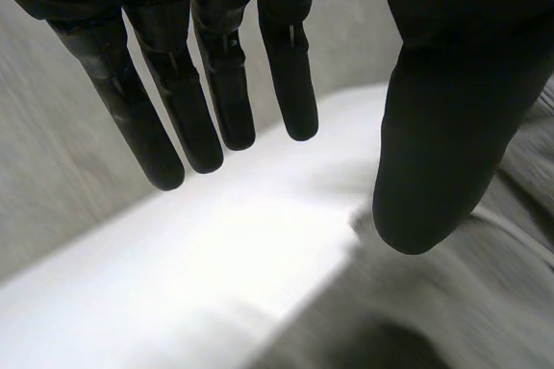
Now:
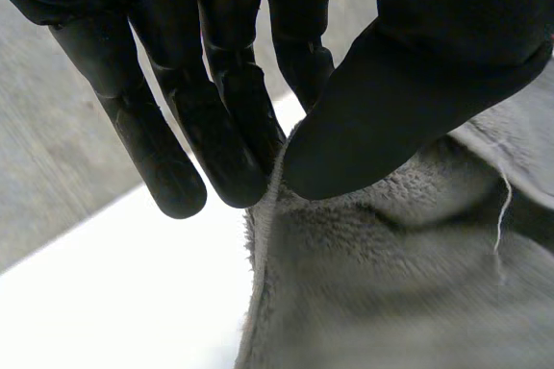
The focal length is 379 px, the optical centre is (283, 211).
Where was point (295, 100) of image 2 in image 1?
hidden
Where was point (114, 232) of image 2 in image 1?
[129, 231]
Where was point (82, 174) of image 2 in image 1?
[102, 182]
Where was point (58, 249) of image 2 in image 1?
[77, 249]
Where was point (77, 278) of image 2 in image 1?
[94, 269]
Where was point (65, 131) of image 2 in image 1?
[89, 142]
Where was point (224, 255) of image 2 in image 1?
[228, 241]
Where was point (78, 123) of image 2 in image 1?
[101, 136]
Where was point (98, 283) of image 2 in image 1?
[113, 272]
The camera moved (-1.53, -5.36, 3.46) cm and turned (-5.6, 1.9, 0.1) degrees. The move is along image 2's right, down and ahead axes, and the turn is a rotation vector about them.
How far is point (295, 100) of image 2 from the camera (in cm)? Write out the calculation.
Match in image 1: hidden, so can't triangulate
Depth by eye ~ 79.3 cm
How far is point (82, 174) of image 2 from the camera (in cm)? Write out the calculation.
Match in image 1: (102, 182)
Lens distortion: small
Without the rotation = (102, 182) rotated by (5.6, -1.9, -0.1) degrees = (84, 144)
Parallax in y = 144 - 174 = -30 px
Pixels from centre = 144 - 211 = -67 px
Depth = (focal length * move down - pixels from centre * move ahead) / parallax = (379 * (-5.36) - (-67) * 3.46) / (-30) = (-2031.44 - (-231.82)) / (-30) = -1799.62 / (-30) = 60.0 cm
